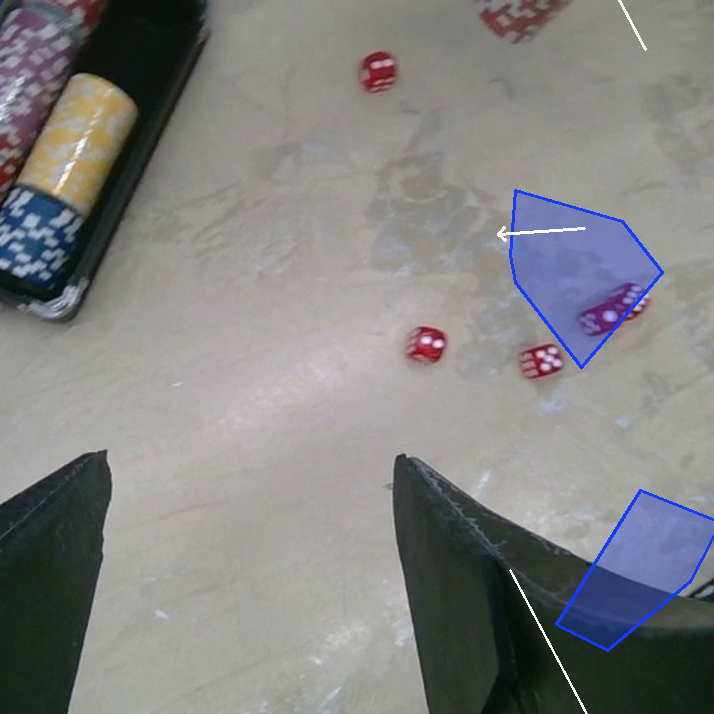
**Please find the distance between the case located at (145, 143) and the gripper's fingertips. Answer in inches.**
10.1 inches.

